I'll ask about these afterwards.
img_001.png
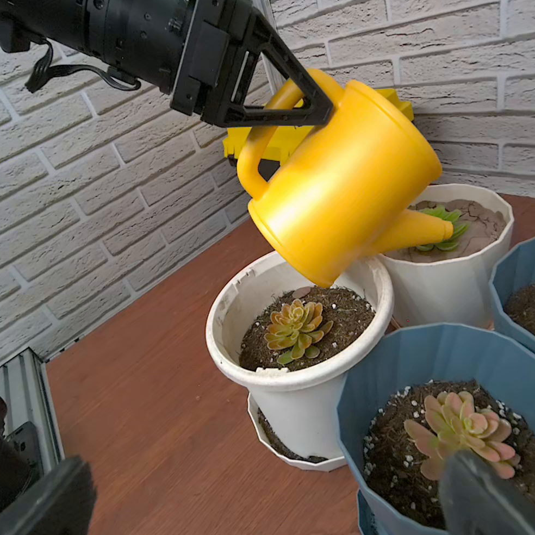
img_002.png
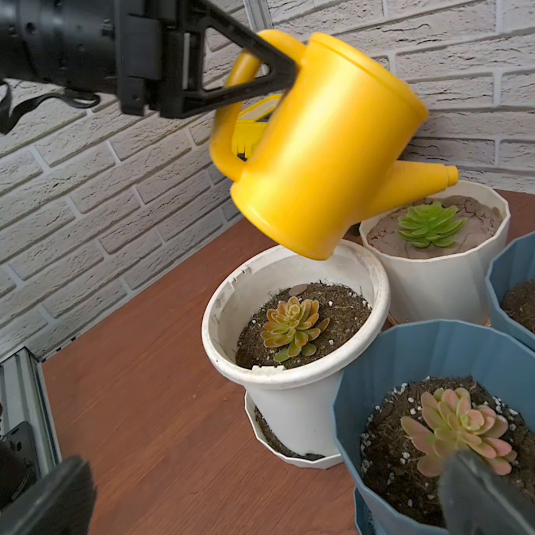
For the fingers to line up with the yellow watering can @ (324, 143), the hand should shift 3.2 cm right.
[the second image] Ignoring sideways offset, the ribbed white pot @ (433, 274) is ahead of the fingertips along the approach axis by 23.5 cm.
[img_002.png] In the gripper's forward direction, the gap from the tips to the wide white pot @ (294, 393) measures 14.8 cm.
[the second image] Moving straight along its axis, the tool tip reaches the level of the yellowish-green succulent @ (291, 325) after 21.7 cm.
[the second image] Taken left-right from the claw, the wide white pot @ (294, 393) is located 1.7 cm right.
